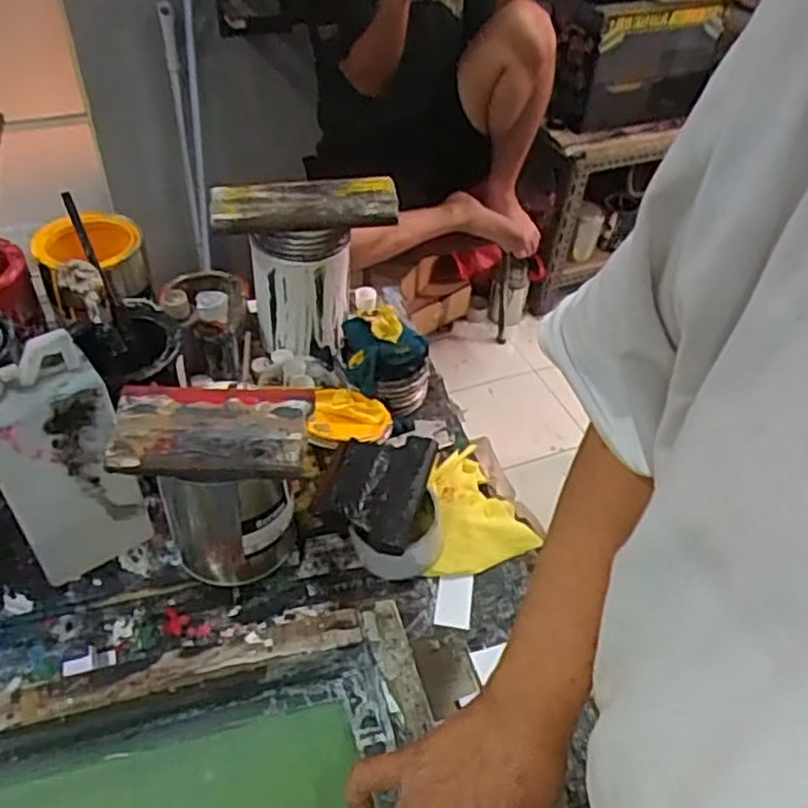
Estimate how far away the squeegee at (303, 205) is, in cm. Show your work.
Edges: (208, 211), (398, 200)
Actual span ≈ 20.0 cm
Span in the image = √((398 − 208)² + (211 − 200)²) = 190 px
Focal length ≈ 740 px
Distance from the camera = focal length × actual span / span in the image = 740 × 20.0 / 190 = 77.9 cm
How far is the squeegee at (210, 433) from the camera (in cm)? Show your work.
Edges: (111, 435), (307, 435)
Actual span ≈ 15.0 cm
Span in the image = 307 − 111 = 196 px
Distance from the camera = focal length × actual span / span in the image = 740 × 15.0 / 196 = 56.6 cm
